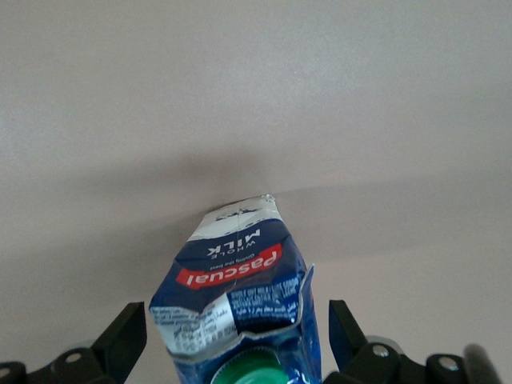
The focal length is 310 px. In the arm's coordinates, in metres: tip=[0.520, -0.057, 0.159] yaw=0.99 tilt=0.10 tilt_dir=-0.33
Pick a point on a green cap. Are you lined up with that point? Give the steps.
Green cap: pixel (257, 366)
Where the gripper would land: (237, 305)
Offset right in the image ≈ 0.009 m
Offset up in the image ≈ 0.000 m
Image right, in the arm's axes = (cos(yaw), sin(yaw)) = (cos(0.99), sin(0.99)) = (0.549, 0.836)
Image up, in the arm's axes = (-sin(yaw), cos(yaw)) = (-0.836, 0.549)
Move = offset right × image right + offset up × image up = 0.009 × (0.549, 0.836) + 0.000 × (-0.836, 0.549) = (0.005, 0.008) m
Target = tip + move = (0.520, -0.057) + (0.005, 0.008) = (0.525, -0.049) m
Distance to move = √(0.005² + 0.008²) = 0.009 m
Lined up (within 0.02 m)? 0.009 < 0.02, so yes
